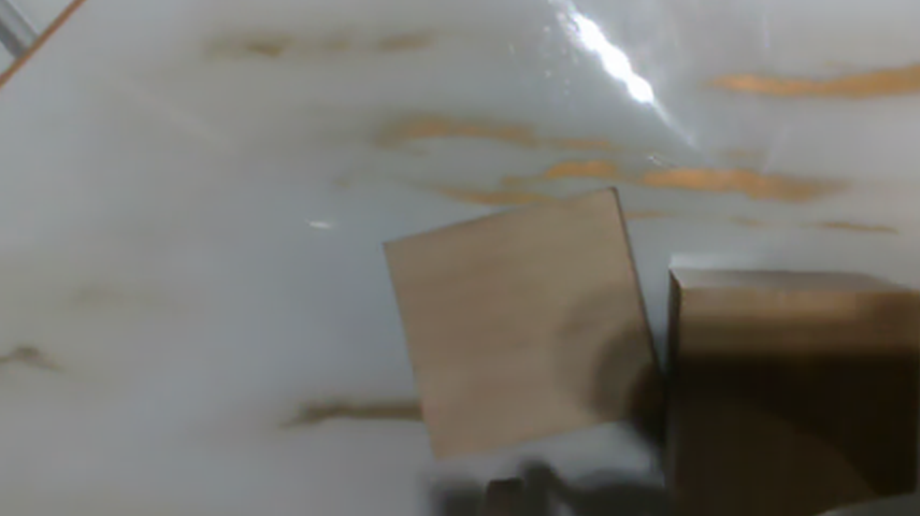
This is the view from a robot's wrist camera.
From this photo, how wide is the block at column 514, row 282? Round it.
Approximately 2 in.
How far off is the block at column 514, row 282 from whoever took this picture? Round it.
Somewhere near 8 in.
